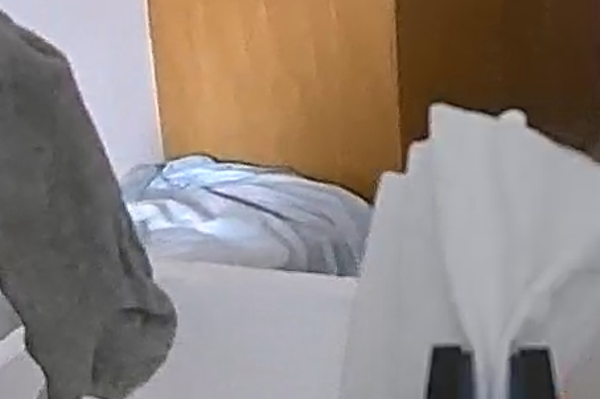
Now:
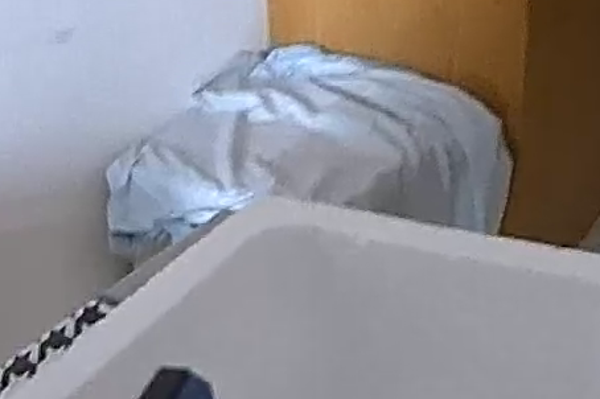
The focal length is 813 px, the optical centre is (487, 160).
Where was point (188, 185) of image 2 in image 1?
hidden
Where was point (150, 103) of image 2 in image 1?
hidden
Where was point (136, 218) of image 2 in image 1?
hidden
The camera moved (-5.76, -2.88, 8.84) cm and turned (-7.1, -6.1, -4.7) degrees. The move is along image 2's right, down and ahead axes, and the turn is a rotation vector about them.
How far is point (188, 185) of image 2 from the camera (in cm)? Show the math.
Match in image 1: hidden, so can't triangulate
Estimated depth ≈ 123.1 cm
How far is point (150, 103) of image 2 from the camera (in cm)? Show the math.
Match in image 1: hidden, so can't triangulate
Estimated depth ≈ 140.1 cm
